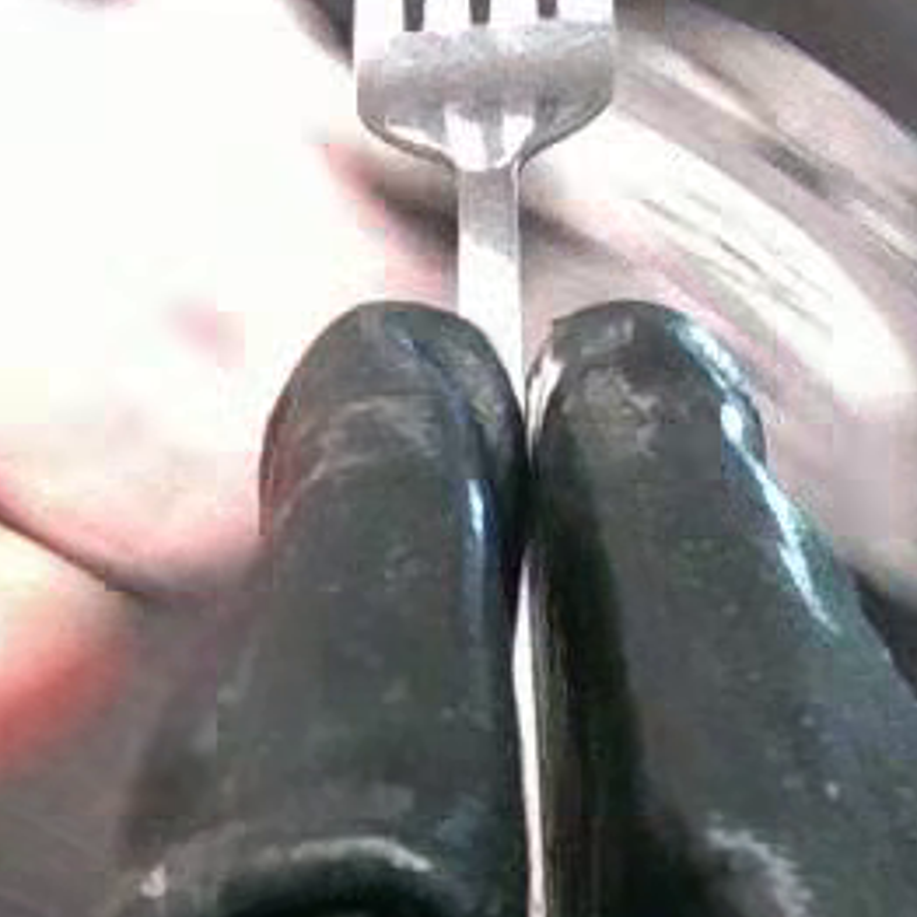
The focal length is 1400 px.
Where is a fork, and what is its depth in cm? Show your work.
Position in the image: (477, 96)
Opposite edges: (354, 47), (613, 41)
Size in the image = sqrt((613 - 354)**2 + (47 - 41)**2) = 259 px
Physical size ~ 2.2 cm
Distance = focal length * physical size / size in the image = 1400 * 2.2 / 259 = 11.9 cm
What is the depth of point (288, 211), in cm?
91.9
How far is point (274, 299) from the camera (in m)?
0.919
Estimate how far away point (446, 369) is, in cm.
8.9
